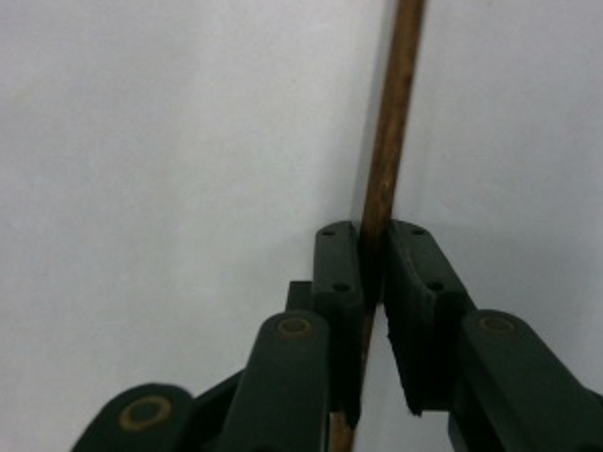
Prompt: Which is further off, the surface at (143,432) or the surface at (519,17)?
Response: The surface at (519,17)

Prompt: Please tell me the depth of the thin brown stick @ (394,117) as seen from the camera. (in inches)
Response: 3.9 inches

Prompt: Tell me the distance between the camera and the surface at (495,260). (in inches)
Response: 4.2 inches

